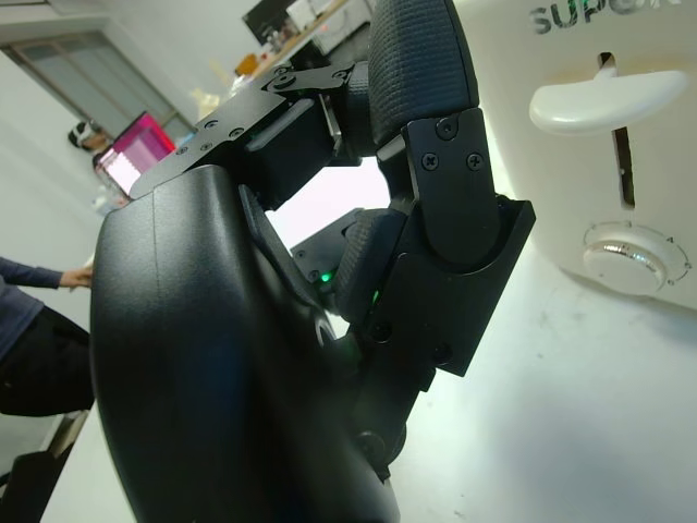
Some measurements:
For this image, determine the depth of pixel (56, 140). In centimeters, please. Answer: 258.3
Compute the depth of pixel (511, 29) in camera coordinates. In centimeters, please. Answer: 10.7
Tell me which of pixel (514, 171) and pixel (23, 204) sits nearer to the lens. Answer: pixel (514, 171)
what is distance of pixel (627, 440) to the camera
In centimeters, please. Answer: 14.2
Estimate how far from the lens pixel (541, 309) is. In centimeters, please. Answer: 20.1
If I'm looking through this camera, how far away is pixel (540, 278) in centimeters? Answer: 21.3
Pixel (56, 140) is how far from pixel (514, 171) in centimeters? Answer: 351.1
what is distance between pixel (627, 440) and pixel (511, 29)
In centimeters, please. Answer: 17.8
